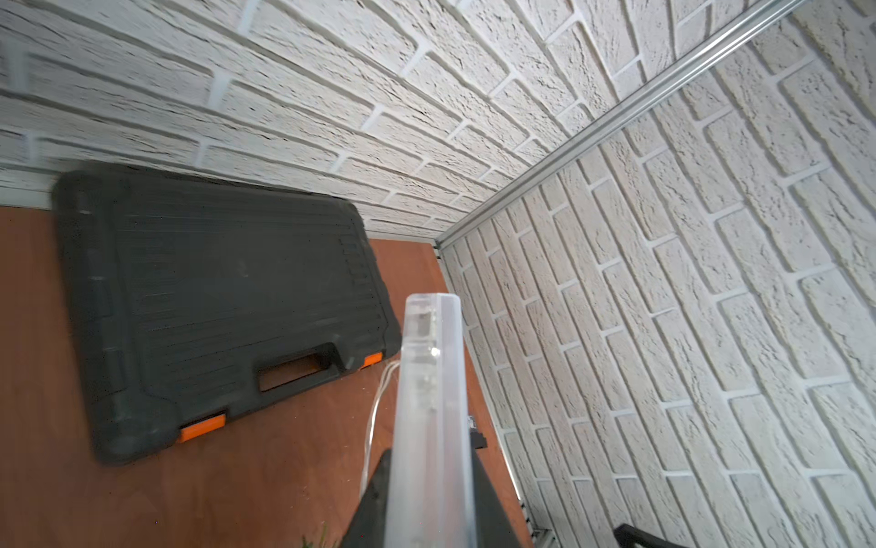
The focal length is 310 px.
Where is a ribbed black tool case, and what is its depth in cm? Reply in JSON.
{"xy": [220, 278], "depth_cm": 35.9}
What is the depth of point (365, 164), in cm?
49.6
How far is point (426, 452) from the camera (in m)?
0.079
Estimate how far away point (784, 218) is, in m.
0.463
